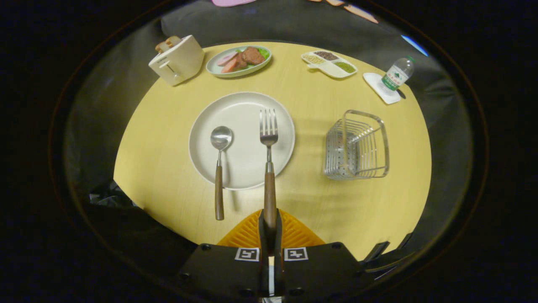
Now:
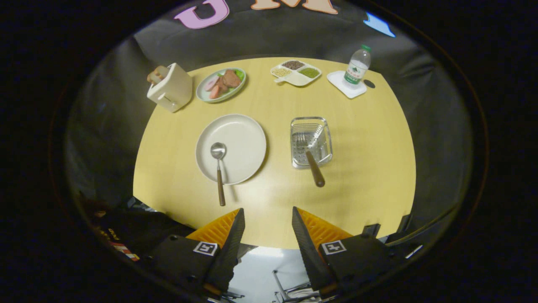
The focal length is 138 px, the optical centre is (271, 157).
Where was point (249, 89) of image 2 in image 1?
[274, 69]
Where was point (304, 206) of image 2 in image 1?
[325, 225]
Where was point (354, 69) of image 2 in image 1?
[397, 74]
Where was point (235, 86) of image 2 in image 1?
[257, 63]
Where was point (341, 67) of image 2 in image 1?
[376, 70]
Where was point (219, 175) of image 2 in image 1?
[219, 174]
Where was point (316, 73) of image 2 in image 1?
[352, 70]
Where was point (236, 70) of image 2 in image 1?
[260, 48]
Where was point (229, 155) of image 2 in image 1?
[236, 147]
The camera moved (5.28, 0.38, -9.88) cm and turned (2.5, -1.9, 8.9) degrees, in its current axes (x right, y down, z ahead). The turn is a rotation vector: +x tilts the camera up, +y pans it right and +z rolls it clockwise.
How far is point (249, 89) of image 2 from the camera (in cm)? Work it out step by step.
Same point in image 1: (274, 69)
Lens distortion: too large to triangulate
Depth by eye: about 43.4 cm
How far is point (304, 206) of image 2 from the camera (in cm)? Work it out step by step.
Same point in image 1: (325, 225)
Lens distortion: too large to triangulate
Depth by eye: about 30.8 cm
